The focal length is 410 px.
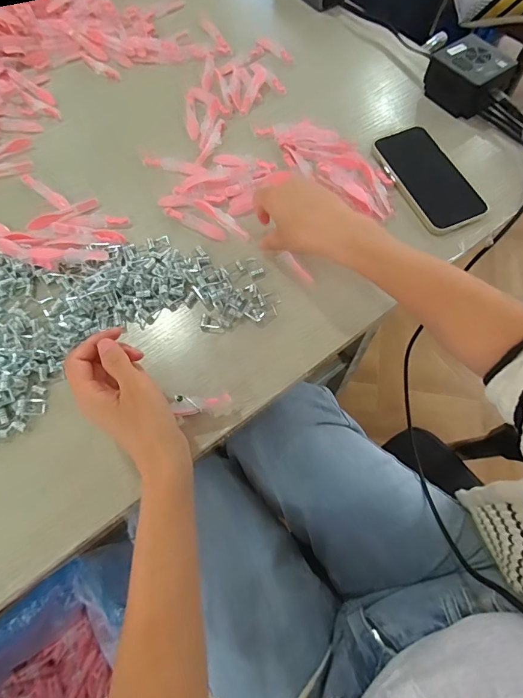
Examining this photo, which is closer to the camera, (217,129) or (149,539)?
(149,539)

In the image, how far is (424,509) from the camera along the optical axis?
0.450 metres

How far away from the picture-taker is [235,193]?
452 millimetres

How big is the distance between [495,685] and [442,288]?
0.234 m

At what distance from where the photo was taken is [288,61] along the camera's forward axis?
0.534m

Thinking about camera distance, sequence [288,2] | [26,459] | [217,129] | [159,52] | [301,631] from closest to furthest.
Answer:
[26,459]
[301,631]
[217,129]
[159,52]
[288,2]

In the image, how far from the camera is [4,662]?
0.676m

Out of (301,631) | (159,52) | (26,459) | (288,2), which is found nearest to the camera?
(26,459)

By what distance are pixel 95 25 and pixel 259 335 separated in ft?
1.742

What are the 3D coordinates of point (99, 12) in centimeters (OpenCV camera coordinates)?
(-23.6, -49.3, 57.1)

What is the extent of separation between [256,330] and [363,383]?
776mm

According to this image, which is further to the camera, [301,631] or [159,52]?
[159,52]

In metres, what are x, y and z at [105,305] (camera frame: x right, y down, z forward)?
(-0.152, -0.043, 0.402)

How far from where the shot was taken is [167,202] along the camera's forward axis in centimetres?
45.3

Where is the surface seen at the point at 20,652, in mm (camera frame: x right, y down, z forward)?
(-376, 472, 688)

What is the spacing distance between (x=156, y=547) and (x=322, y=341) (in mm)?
219

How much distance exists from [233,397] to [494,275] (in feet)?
3.734

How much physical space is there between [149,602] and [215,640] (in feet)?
0.513

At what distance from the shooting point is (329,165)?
452 millimetres

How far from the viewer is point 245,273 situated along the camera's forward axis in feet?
1.368

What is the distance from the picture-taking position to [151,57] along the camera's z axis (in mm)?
539

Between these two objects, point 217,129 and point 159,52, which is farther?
point 159,52

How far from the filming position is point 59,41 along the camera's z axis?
0.554m
